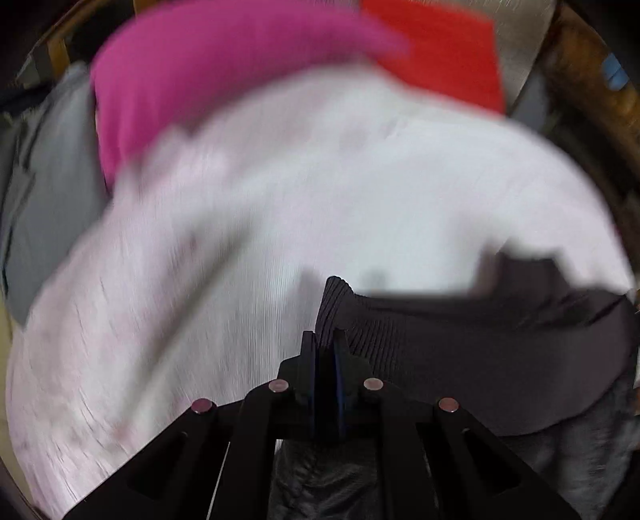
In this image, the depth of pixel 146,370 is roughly 15cm.
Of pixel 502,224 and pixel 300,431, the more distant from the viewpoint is pixel 502,224.
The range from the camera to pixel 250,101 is 25cm.
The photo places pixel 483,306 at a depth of 18cm.
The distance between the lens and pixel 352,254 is 19cm.
